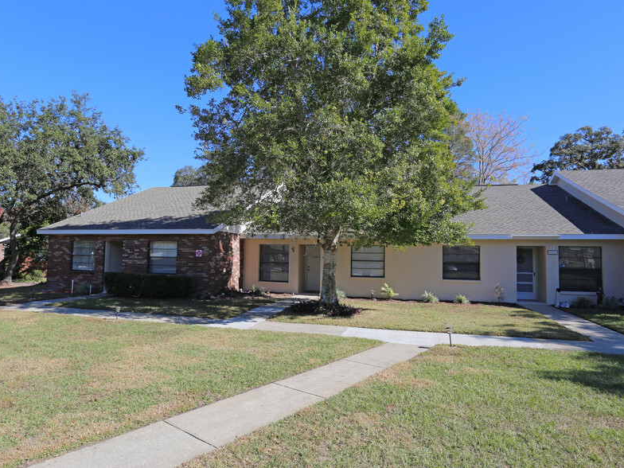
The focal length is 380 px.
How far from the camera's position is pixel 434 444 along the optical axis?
365 cm

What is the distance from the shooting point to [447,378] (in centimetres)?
557

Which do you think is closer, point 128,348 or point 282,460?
point 282,460

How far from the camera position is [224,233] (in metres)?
15.2

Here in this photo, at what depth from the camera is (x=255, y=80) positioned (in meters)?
11.0

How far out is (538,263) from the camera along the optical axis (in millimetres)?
14679

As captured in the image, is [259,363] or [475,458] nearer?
[475,458]

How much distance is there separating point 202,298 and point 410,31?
1151 centimetres

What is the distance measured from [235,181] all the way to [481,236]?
29.1ft

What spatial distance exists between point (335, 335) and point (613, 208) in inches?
455

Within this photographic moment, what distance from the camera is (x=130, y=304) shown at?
12925mm

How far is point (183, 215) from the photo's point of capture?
16.6 metres

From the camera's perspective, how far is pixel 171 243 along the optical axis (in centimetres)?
1550

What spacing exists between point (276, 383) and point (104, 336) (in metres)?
4.88

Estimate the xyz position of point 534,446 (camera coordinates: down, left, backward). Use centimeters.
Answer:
(201, -210, -363)

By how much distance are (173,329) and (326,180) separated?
5.34 m

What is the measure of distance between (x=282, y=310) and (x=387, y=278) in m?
5.07

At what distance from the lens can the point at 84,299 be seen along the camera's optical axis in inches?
545

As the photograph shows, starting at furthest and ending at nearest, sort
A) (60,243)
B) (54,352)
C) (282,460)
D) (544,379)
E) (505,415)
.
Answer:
(60,243)
(54,352)
(544,379)
(505,415)
(282,460)

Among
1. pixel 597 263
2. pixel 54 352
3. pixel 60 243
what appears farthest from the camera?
pixel 60 243

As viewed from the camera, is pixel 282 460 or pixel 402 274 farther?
pixel 402 274

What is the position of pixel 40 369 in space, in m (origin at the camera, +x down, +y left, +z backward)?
(2.08, 4.16, -5.72)

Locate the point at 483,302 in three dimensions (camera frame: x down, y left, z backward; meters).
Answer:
(2.54, -6.32, -14.13)
